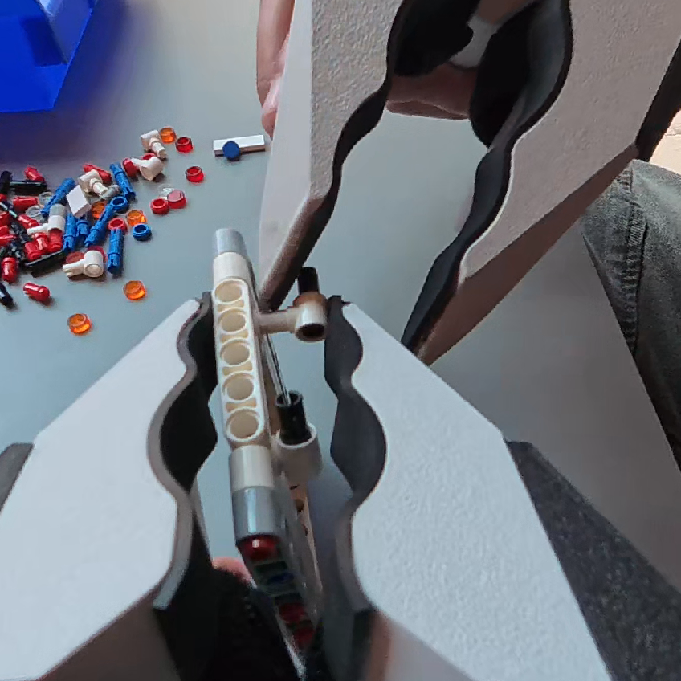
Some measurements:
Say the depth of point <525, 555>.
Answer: 7.9 cm.
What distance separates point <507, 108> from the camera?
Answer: 16.5 cm.
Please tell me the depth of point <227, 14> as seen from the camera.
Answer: 39.6 cm.
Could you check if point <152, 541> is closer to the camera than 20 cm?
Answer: Yes.
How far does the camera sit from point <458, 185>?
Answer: 28.9 cm.
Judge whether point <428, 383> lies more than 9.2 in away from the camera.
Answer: No.
